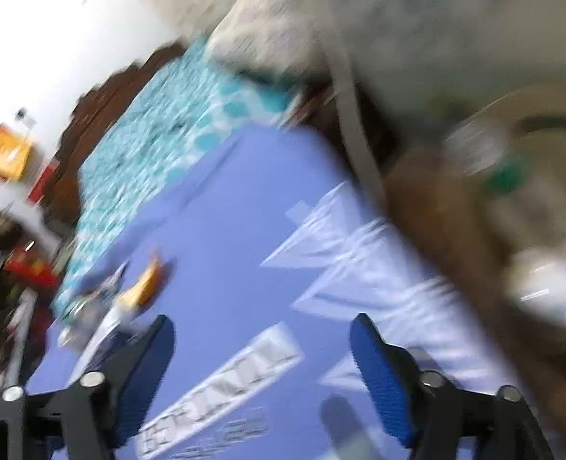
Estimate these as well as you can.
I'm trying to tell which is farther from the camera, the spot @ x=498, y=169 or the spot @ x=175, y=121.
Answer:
The spot @ x=175, y=121.
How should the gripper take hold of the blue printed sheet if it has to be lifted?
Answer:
Pinch an edge or fold gently.
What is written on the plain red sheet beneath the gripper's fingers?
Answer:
The sheet is blue and has white printing, not plain red; the lettering is too blurry to read fully.
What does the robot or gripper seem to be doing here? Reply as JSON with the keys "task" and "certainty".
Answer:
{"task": "moving open fingers over a blue cloth-like surface, perhaps to smooth, fold or pick something up", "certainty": "low"}
